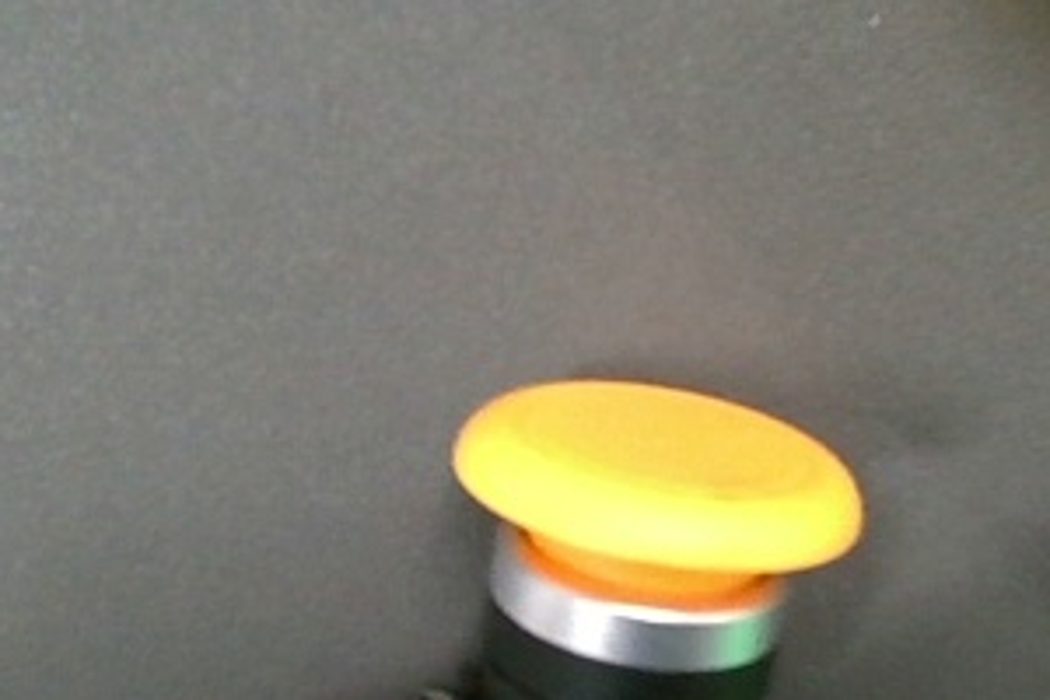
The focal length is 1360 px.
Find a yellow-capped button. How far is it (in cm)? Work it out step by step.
Position in the image: (652, 488)
Opposite edges: (470, 490), (855, 490)
Apparent span = 855 - 470 = 385 px
Actual span: about 3.7 cm
Depth = focal length * actual span / apparent span = 1360 * 3.7 / 385 = 13.1 cm
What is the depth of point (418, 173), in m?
0.145
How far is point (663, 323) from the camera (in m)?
0.147
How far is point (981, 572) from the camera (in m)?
0.153
